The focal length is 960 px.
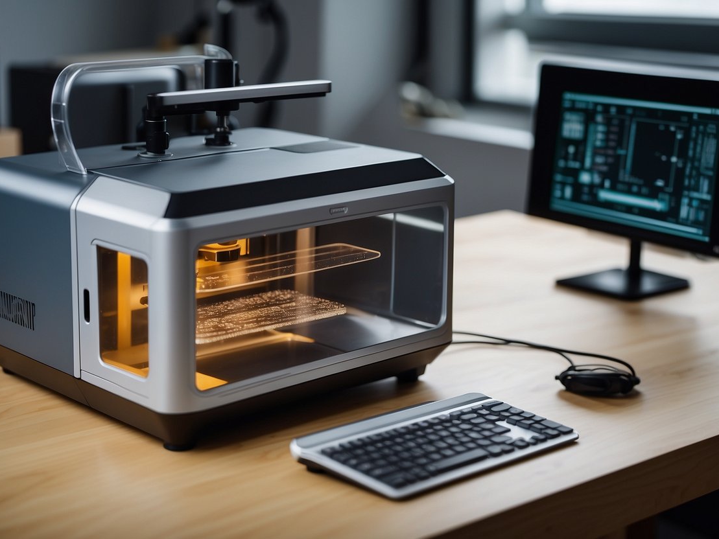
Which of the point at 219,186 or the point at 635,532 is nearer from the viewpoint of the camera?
the point at 219,186

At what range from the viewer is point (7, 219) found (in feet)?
3.62

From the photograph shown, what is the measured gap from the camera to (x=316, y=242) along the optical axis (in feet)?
3.71

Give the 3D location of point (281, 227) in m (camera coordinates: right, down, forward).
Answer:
(-0.08, -0.04, 1.02)

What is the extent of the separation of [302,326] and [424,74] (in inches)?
88.5

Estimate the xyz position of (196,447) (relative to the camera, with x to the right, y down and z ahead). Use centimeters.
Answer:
(-18, 19, 104)

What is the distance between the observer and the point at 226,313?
1.08 m

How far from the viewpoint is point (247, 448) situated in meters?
1.04

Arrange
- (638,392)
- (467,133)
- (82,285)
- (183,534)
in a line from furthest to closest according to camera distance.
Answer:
1. (467,133)
2. (638,392)
3. (82,285)
4. (183,534)

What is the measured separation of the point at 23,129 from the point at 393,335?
3.76 ft

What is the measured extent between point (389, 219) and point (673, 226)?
2.12 feet

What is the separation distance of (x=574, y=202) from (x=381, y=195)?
71cm

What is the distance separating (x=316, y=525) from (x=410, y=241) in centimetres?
43

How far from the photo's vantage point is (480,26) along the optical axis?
3.12m

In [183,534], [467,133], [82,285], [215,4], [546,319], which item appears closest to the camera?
[183,534]

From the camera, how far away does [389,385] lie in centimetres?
123

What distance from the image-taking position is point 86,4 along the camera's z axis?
3660 millimetres

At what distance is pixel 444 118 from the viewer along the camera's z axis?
3010 millimetres

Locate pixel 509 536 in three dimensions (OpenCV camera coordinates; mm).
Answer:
(143, 255, 916)

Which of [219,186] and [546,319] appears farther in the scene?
[546,319]

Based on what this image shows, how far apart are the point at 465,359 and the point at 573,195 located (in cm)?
53

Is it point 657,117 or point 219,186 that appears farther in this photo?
point 657,117

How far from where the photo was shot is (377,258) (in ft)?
3.88
